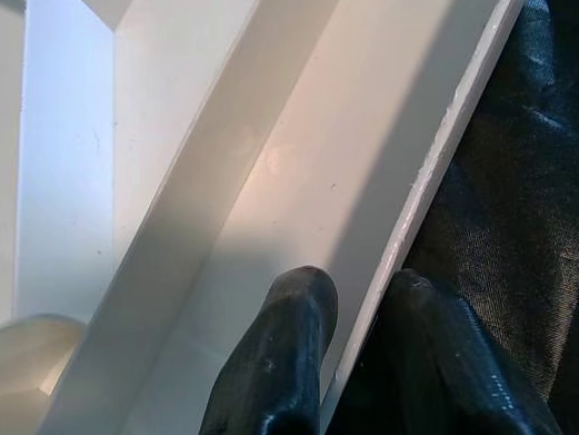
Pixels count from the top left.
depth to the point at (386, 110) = 14 cm
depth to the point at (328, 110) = 15 cm
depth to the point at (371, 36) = 15 cm
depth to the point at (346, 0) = 15 cm
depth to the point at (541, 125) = 11 cm
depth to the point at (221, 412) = 6 cm
